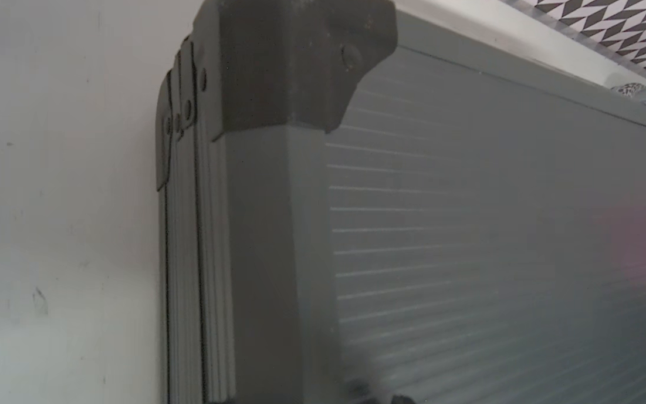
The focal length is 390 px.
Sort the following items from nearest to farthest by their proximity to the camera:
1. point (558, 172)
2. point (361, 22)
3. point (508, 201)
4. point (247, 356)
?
1. point (247, 356)
2. point (361, 22)
3. point (508, 201)
4. point (558, 172)

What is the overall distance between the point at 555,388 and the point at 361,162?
0.351 feet

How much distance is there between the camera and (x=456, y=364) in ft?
0.385

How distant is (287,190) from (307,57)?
2.8 cm

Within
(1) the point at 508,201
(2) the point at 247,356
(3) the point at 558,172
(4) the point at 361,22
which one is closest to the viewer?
(2) the point at 247,356

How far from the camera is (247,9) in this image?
0.081m

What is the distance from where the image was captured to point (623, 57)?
2.096 ft

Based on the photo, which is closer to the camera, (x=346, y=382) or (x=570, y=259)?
(x=346, y=382)

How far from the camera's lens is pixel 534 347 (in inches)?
5.79

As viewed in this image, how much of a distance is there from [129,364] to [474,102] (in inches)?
6.26

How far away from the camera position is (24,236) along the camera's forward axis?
13.3 centimetres

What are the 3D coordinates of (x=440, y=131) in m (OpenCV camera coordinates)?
(0.036, -0.021, 0.130)

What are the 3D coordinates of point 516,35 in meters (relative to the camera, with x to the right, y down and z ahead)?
(0.203, -0.170, 0.447)

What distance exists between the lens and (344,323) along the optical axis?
93mm

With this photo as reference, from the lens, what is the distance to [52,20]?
0.479 ft

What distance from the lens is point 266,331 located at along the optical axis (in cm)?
7.6

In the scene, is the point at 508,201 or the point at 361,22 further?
the point at 508,201

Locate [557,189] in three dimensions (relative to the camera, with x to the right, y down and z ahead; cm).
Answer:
(9.2, -0.6, 17.4)

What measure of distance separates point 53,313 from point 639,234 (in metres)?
0.272

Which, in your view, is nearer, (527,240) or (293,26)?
(293,26)

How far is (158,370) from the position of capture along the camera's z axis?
6.22 inches

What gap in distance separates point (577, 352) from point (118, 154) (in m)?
0.194

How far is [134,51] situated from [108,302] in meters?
0.104
